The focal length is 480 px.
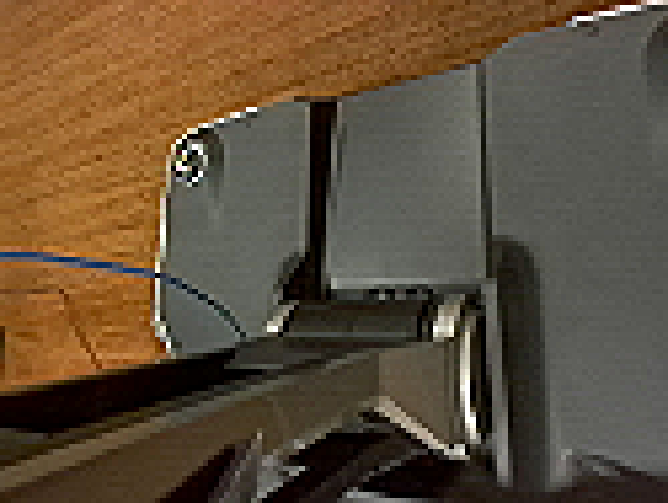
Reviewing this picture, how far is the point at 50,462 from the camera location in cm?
13.0

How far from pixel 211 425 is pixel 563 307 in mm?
310

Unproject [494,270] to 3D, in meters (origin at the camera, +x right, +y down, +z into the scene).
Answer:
(0.137, 0.016, 0.411)

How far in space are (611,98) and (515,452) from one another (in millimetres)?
297

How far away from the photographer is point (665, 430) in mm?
349

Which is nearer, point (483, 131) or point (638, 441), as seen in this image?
point (638, 441)

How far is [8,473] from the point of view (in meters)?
0.12

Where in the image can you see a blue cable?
(56, 259)

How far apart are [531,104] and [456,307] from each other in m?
0.20

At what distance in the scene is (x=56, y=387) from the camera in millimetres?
217

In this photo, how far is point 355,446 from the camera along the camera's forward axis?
290 millimetres

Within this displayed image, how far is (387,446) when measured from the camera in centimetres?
29.5

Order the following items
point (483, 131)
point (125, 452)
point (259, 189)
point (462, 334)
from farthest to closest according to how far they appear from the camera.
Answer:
point (259, 189), point (483, 131), point (462, 334), point (125, 452)

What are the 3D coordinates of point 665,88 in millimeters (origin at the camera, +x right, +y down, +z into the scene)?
(261, -129, 378)

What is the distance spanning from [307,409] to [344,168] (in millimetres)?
379

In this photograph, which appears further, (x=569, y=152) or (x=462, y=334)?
(x=569, y=152)

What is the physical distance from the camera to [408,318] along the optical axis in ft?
1.18

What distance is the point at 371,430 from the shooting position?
0.30 m
